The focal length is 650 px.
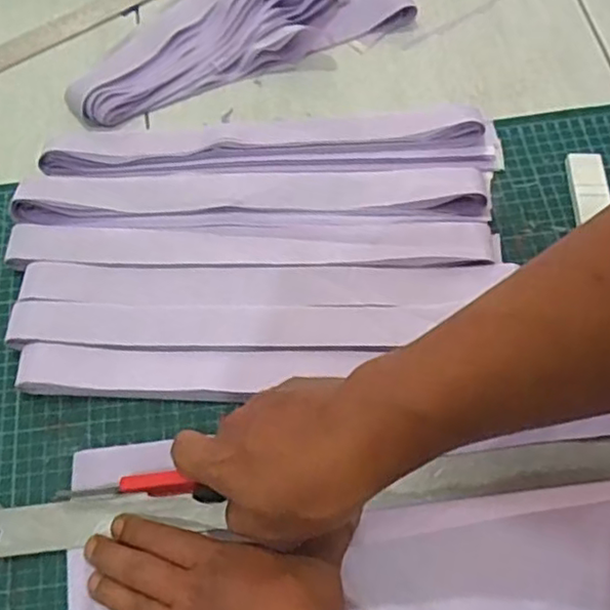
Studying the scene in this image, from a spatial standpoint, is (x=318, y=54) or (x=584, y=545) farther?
(x=318, y=54)

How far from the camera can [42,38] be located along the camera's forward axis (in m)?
0.593

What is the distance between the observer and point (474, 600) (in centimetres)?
38.8

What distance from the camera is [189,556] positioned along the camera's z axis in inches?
14.54

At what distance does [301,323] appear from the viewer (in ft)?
1.499

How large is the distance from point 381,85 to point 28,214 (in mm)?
309

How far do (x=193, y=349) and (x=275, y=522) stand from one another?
0.515ft

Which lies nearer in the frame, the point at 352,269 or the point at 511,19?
the point at 352,269

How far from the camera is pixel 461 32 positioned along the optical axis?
58.6cm

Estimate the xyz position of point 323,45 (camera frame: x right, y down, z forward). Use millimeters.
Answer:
(16, -226, 563)

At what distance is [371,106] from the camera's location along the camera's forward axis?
0.547 meters

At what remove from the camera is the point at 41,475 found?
1.397 ft

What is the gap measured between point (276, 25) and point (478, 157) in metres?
0.209

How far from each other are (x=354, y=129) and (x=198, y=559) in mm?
341

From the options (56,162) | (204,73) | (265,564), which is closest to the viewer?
(265,564)

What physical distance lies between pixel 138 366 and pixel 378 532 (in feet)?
0.629

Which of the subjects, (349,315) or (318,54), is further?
(318,54)

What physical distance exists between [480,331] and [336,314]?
187 mm

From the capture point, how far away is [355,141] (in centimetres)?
52.0

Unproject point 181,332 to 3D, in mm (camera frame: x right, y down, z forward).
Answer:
(-87, 19, 456)

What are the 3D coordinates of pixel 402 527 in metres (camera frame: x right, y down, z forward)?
(0.060, 0.137, 0.407)

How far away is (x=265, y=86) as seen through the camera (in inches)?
21.84

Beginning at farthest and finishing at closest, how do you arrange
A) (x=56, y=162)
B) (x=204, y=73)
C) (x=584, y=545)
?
1. (x=204, y=73)
2. (x=56, y=162)
3. (x=584, y=545)
